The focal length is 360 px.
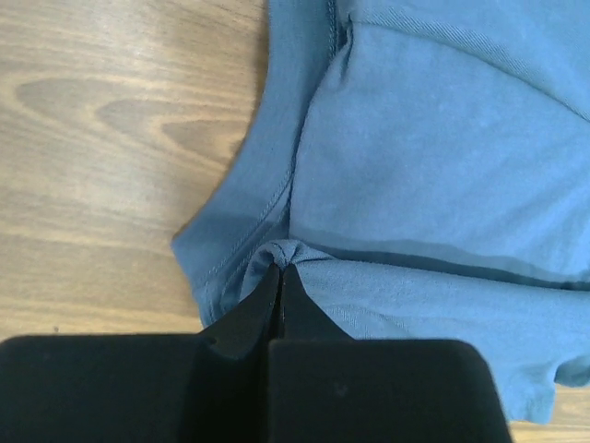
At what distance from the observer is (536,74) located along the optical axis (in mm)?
161

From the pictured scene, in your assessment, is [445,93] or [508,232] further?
[508,232]

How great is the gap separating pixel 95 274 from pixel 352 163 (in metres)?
0.13

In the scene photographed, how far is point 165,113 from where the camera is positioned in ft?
0.46

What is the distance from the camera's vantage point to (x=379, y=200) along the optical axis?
0.17m

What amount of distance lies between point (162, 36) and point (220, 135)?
4.0 centimetres

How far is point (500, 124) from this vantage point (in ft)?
0.56

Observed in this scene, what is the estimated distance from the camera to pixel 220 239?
16.4cm

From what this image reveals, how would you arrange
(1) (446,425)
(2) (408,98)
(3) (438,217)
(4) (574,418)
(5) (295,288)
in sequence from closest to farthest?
(1) (446,425), (5) (295,288), (2) (408,98), (3) (438,217), (4) (574,418)

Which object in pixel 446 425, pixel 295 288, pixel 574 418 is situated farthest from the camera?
pixel 574 418

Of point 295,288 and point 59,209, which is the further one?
point 59,209

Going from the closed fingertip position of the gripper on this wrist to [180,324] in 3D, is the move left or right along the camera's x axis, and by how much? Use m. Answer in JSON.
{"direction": "left", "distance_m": 0.055}

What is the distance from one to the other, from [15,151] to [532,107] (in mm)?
224

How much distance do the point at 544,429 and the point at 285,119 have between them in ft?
1.18

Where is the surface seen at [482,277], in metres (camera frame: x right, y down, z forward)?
(0.109, 0.030, 0.211)

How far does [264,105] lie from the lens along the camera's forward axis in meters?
0.14

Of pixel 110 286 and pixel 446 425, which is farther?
pixel 110 286

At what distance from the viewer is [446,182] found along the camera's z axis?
0.577 feet

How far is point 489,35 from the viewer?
0.482 ft

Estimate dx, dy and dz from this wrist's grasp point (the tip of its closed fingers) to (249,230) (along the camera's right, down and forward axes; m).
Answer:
(-0.016, -0.015, 0.014)

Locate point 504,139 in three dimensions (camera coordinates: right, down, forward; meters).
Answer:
(0.101, -0.042, 0.174)

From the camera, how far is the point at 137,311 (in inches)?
6.99

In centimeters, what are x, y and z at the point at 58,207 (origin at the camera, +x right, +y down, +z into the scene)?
(-9.9, -0.8, 14.8)

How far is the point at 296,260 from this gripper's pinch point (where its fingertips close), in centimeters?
1.3

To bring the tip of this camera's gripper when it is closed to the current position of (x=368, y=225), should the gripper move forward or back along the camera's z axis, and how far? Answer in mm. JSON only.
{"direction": "forward", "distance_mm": 25}

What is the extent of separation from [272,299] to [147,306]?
4.03 inches

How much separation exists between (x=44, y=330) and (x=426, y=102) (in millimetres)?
207
